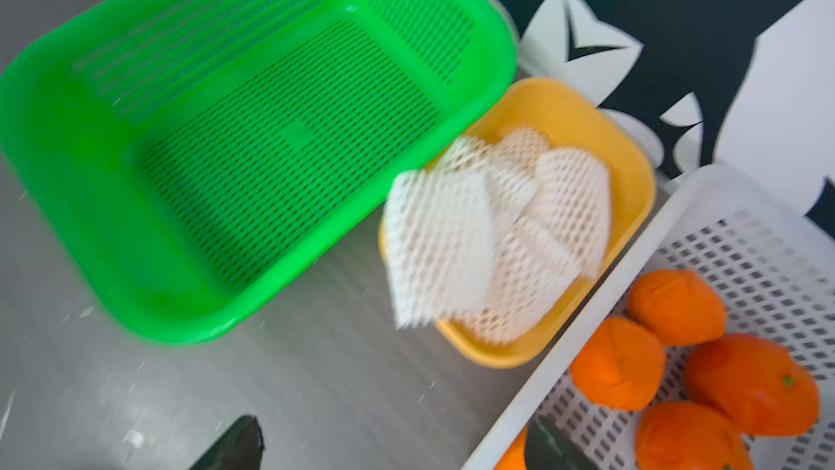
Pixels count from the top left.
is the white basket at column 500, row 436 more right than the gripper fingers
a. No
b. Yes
b
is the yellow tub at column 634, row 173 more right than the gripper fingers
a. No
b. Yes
b
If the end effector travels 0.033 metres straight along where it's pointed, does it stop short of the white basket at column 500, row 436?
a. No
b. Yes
b
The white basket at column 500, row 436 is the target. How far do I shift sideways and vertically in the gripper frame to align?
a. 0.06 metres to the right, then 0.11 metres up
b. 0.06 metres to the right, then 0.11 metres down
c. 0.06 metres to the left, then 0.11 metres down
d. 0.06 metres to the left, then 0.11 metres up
b
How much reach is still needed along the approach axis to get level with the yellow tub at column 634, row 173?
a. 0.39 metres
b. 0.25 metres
b
